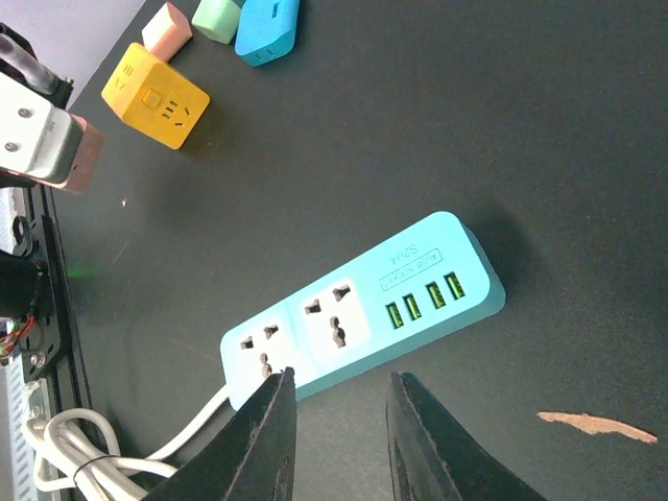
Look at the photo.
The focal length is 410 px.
In camera coordinates, the spot at pixel <645, 228> has a depth of 17.3 cm.
The distance from the spot at pixel <546, 476> to the spot at pixel <40, 198> is 61.3 cm.
In this image, the depth of the spot at pixel <611, 411> is roughly 16.4 cm.
Between the spot at pixel <522, 151> and the spot at pixel <532, 477>, the one that lies farther from the camera is the spot at pixel <522, 151>.
